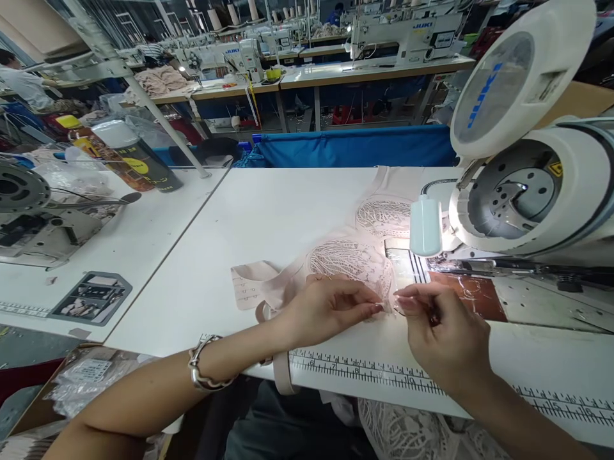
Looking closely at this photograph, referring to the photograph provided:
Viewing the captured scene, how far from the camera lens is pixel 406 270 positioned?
12.66 inches

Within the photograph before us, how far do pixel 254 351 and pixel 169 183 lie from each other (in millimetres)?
543

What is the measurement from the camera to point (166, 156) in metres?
0.742

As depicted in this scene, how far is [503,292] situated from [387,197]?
26.5 centimetres

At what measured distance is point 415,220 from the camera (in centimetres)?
22.8

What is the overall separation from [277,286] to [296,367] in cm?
12.7

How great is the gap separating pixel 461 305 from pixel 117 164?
2.269 feet

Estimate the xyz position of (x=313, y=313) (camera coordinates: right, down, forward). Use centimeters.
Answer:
(0.5, 10.8, 19.7)

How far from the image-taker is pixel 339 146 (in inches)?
28.09

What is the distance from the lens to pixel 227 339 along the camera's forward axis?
0.215 m

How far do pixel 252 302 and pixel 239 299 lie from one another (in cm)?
2.2

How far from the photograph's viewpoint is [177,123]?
6.295ft

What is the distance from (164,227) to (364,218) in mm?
419

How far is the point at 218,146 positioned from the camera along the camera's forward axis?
688 mm

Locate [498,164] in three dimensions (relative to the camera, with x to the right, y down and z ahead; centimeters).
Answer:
(16.8, -7.7, 18.9)

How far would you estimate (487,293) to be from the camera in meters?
0.293

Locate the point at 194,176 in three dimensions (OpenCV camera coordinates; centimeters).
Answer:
(-31.8, -20.0, 55.0)

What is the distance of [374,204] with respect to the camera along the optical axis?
1.349 ft
